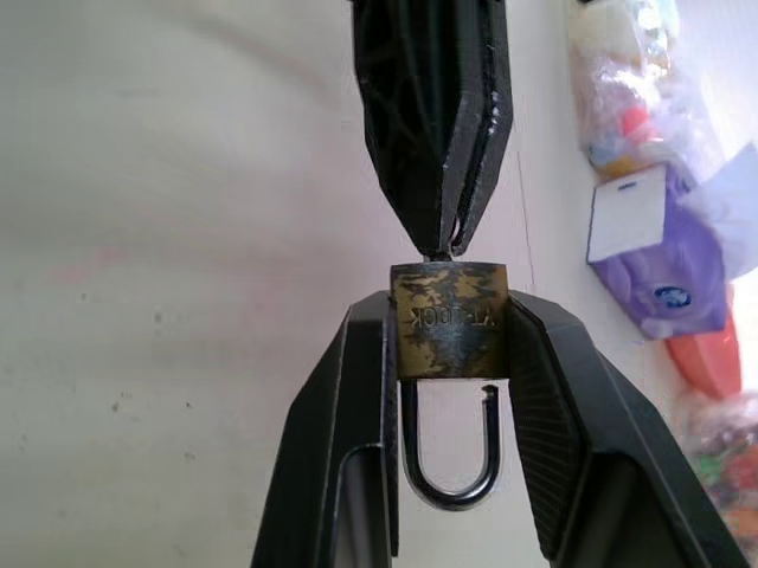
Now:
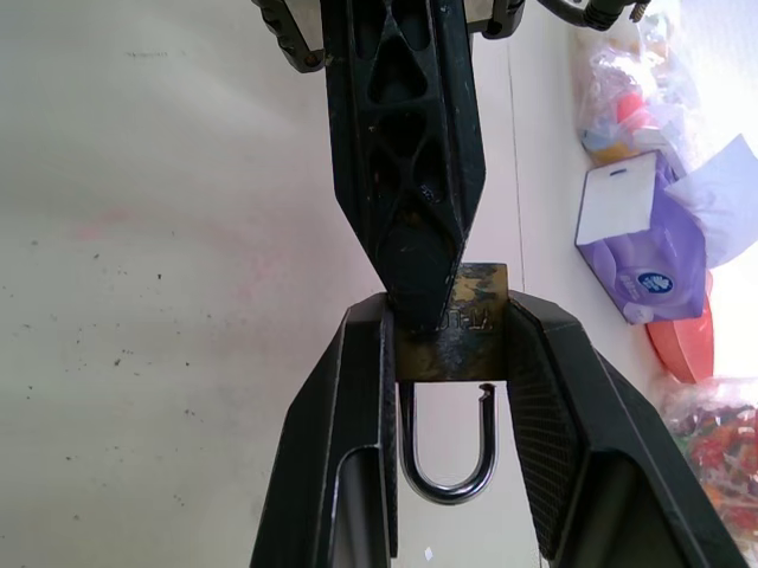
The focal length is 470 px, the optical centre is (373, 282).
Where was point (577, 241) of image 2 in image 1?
[589, 259]
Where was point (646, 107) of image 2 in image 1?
[651, 119]
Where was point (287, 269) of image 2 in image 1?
[289, 302]
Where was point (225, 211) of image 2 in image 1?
[224, 246]
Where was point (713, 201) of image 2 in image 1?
[728, 211]
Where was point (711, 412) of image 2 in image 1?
[742, 429]
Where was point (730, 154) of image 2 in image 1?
[741, 162]
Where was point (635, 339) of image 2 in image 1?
[656, 355]
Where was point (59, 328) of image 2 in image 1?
[55, 374]
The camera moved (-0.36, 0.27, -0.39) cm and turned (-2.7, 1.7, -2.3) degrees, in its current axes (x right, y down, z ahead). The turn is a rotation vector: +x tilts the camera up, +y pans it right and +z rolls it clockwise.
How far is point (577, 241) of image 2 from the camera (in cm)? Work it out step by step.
Match in image 1: (589, 259)
Lens distortion: small
Without the rotation = (589, 259) rotated by (2.7, -1.7, 2.3) degrees = (574, 246)
Disparity in y = 246 - 241 = 5 px, too small to triangulate
Estimated depth: about 35.9 cm
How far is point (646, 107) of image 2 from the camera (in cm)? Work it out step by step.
Match in image 1: (651, 119)
Lens distortion: small
Without the rotation = (651, 119) rotated by (2.7, -1.7, 2.3) degrees = (644, 108)
Disparity in x = 644 - 646 = -2 px, too small to triangulate
Estimated depth: about 36.9 cm
